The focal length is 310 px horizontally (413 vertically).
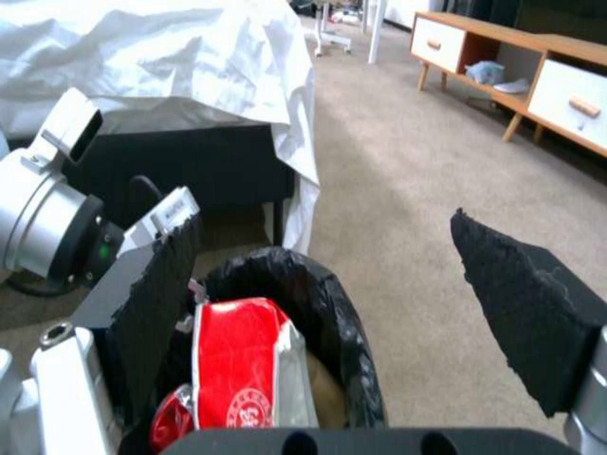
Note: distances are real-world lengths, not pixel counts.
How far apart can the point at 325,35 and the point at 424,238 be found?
7.756 feet

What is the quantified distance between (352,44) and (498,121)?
1.71 meters

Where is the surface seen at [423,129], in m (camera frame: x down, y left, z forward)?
(-0.405, -0.658, 1.670)

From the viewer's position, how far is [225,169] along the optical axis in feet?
2.21

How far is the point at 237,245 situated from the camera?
2.876 feet

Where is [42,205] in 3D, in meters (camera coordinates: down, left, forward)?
(-0.015, 0.232, 0.272)

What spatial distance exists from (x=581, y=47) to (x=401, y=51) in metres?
1.81

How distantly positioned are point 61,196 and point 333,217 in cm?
84.6

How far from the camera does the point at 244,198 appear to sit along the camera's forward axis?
0.71 metres

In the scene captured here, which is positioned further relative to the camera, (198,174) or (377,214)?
(377,214)

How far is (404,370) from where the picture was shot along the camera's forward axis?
683mm

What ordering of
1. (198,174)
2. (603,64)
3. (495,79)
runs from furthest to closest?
(495,79) > (603,64) > (198,174)

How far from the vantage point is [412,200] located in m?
1.17

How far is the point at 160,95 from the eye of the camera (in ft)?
1.83

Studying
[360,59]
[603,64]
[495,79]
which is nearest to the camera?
[603,64]

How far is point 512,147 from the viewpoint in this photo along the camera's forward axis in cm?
158.1

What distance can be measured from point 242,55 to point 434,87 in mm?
2033

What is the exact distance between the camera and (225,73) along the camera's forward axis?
579mm

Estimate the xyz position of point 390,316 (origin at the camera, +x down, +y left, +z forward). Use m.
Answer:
(0.170, -0.222, 0.782)

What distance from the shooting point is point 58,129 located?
0.28 metres

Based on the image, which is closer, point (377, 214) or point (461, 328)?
point (461, 328)

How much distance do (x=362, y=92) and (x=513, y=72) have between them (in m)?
0.86
